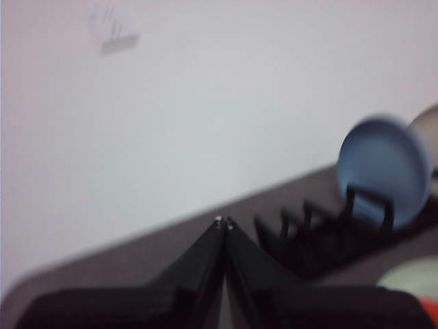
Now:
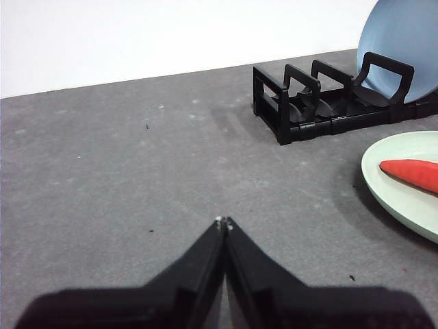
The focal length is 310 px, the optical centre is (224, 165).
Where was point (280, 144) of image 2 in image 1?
hidden
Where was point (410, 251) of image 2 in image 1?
out of view
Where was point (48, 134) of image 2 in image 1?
hidden
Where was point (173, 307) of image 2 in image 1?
on the gripper
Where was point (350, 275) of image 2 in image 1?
out of view
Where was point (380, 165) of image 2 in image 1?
hidden
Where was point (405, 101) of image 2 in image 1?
[394, 227]
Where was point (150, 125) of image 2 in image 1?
hidden
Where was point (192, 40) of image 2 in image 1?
[195, 184]
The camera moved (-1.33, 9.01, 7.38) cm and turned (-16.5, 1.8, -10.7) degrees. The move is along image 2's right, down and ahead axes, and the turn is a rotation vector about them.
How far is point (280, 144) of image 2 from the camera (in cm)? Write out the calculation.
In image 1: hidden, so can't triangulate
Depth by eye ≈ 42.4 cm
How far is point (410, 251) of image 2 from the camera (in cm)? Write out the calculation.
In image 1: out of view, so can't triangulate
Depth by eye ≈ 26.2 cm
